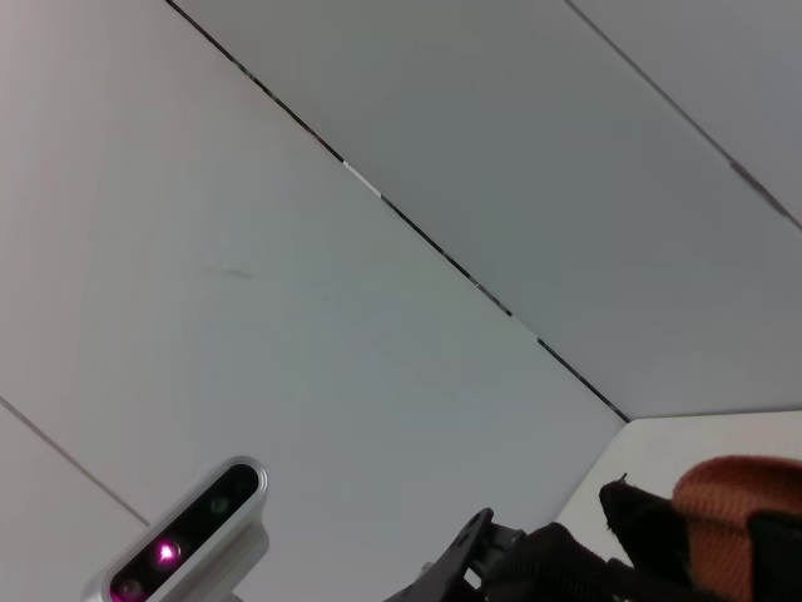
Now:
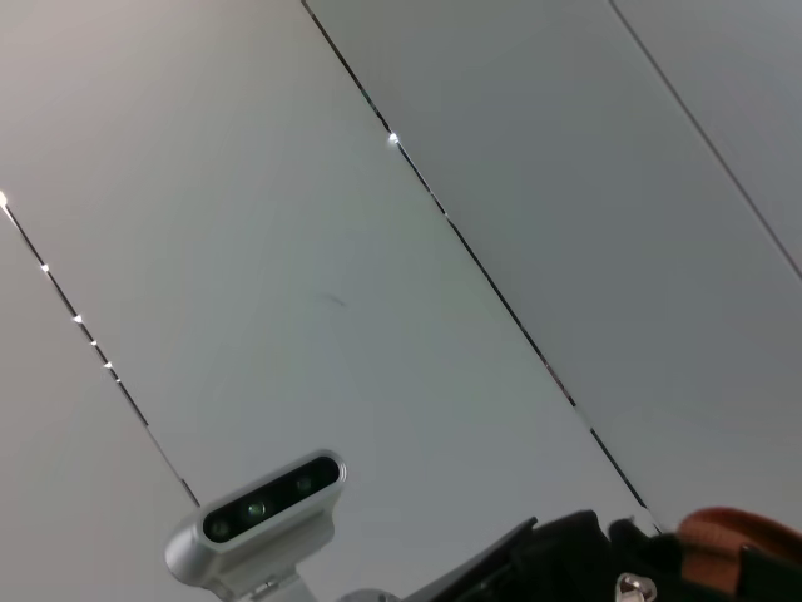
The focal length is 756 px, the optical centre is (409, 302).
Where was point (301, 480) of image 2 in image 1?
[216, 501]
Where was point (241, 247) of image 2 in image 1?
[119, 237]
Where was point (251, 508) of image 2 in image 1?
[163, 552]
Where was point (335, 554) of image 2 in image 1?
[310, 526]
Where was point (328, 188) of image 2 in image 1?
[197, 148]
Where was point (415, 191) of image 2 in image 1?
[293, 128]
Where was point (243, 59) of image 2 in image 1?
[61, 27]
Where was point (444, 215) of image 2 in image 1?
[330, 146]
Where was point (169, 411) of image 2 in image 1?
[92, 431]
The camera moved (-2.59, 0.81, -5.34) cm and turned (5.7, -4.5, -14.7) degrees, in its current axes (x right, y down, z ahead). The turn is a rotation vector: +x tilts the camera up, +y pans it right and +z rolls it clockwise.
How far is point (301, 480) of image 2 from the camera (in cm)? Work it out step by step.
Same point in image 1: (216, 501)
Lens distortion: small
With the camera's turn undone = (216, 501) rotated by (-5.7, 4.5, 14.7) degrees = (219, 529)
Disparity in x = 219 - 301 = -82 px
Pixels from centre = 219 - 409 = -190 px
Depth = (focal length * move right - pixels from centre * move ahead) / disparity = (756 * (-2.59) - (-190) * (-5.34)) / (-82) = (-1958.04 - 1014.6) / (-82) = -2972.64 / (-82) = 36.3 cm
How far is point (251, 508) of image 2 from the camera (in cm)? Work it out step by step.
Same point in image 1: (163, 552)
Lens distortion: small
With the camera's turn undone = (163, 552) rotated by (-5.7, 4.5, 14.7) degrees = (155, 565)
Disparity in x = 155 - 251 = -96 px
Pixels from centre = 155 - 409 = -254 px
Depth = (focal length * move right - pixels from centre * move ahead) / disparity = (756 * (-2.59) - (-254) * (-5.34)) / (-96) = (-1958.04 - 1356.36) / (-96) = -3314.4 / (-96) = 34.5 cm
